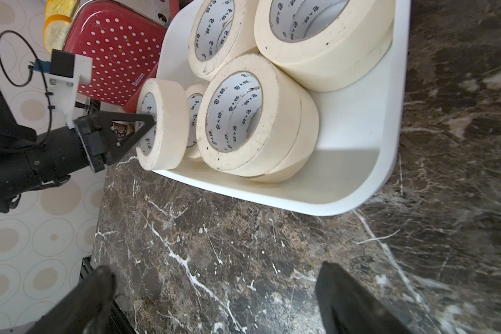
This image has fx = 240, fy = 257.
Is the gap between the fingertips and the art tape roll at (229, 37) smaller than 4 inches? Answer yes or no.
No
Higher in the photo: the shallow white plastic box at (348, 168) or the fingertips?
The shallow white plastic box at (348, 168)
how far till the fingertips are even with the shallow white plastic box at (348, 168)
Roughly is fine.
5 inches
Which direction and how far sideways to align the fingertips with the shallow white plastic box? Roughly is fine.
Right: 5 inches
